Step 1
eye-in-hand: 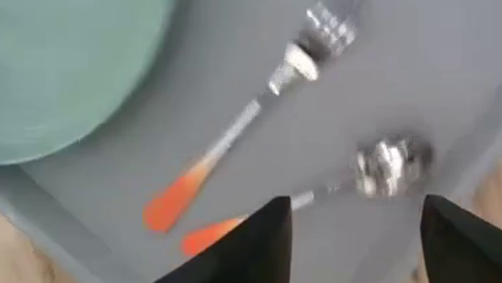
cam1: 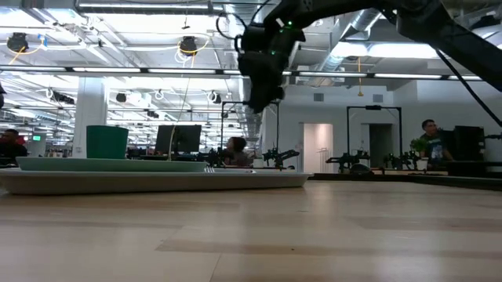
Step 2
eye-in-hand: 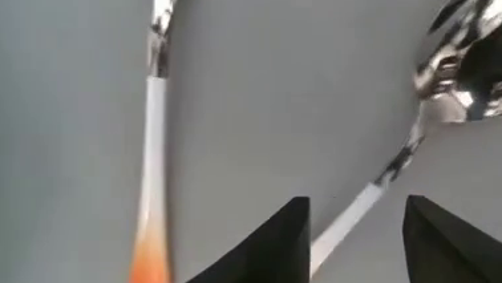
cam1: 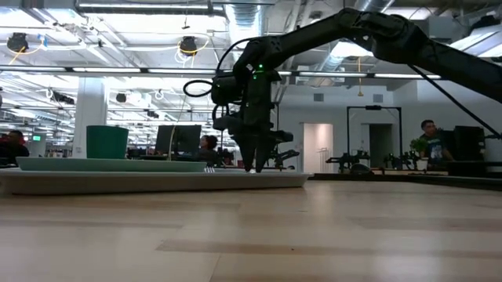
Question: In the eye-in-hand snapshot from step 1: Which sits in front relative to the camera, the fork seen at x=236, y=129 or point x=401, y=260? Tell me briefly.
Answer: Point x=401, y=260 is nearer the lens.

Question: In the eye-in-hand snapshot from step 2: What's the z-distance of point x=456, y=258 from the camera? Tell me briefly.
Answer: Somewhere near 7.0 cm.

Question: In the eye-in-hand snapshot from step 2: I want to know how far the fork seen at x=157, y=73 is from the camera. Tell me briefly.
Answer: The camera is 12.8 cm from the fork seen at x=157, y=73.

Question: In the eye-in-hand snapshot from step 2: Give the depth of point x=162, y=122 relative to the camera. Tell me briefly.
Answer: About 13.3 cm from the camera.

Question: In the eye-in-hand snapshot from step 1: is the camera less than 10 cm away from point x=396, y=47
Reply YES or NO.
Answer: NO

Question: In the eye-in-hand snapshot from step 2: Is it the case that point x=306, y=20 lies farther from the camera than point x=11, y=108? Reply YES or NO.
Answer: NO

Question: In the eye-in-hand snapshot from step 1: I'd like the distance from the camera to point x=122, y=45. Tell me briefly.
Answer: Maybe 30.8 cm.

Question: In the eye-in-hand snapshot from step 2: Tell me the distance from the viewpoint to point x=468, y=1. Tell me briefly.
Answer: Roughly 10.0 cm from the viewpoint.

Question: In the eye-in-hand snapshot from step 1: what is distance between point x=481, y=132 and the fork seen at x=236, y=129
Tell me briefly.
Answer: Approximately 15.4 cm.

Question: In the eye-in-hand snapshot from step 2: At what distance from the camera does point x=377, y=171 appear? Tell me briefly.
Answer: 12.4 cm or so.

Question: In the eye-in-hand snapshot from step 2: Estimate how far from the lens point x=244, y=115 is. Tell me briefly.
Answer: About 12.8 cm from the camera.

